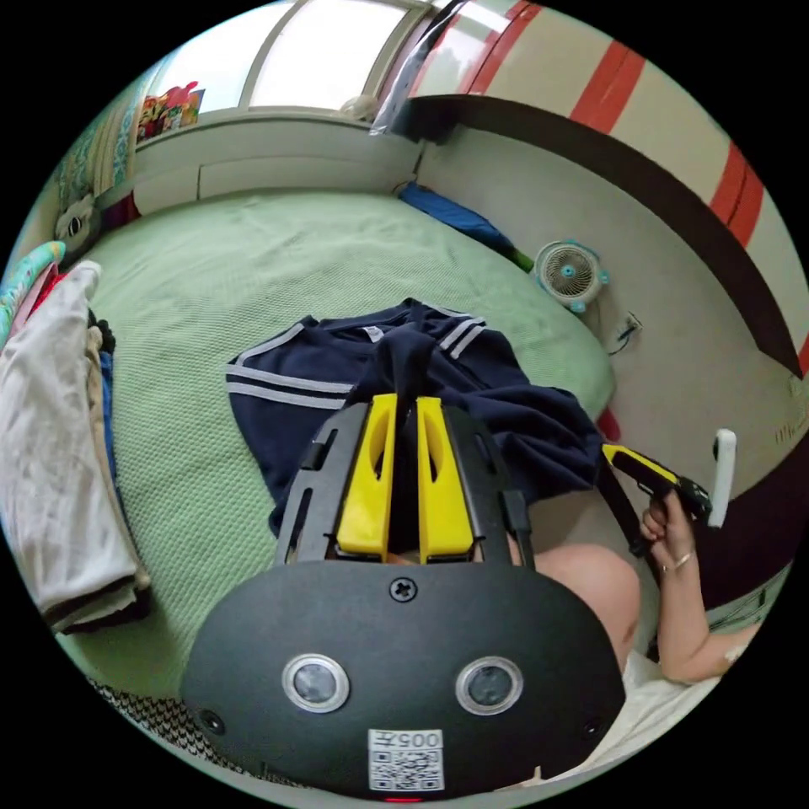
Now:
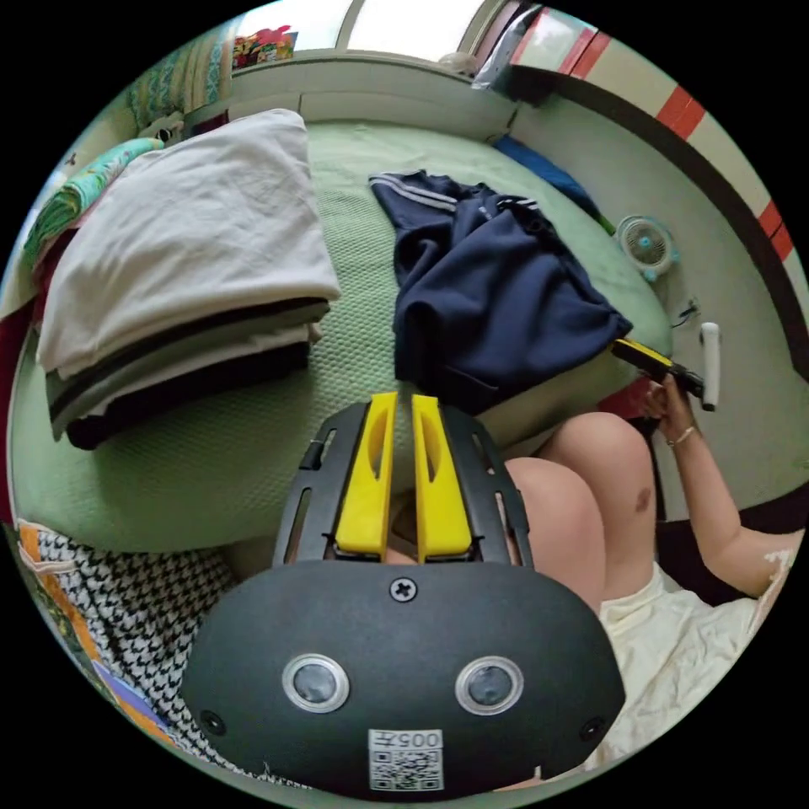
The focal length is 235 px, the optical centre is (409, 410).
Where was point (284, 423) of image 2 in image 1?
[158, 645]
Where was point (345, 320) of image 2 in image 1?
[164, 555]
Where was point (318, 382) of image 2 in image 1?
[165, 616]
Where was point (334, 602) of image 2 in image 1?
on the gripper
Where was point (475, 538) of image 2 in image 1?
on the gripper
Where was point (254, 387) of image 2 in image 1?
out of view
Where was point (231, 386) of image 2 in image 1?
out of view
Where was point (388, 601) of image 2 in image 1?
on the gripper
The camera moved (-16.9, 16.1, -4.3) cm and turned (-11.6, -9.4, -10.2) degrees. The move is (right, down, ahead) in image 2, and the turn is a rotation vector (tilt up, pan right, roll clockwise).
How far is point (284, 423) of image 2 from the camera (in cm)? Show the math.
Match in image 1: (158, 645)
Lens distortion: too large to triangulate
Depth ≈ 19.2 cm
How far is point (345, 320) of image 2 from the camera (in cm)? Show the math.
Match in image 1: (164, 555)
Lens distortion: too large to triangulate
Depth ≈ 22.9 cm
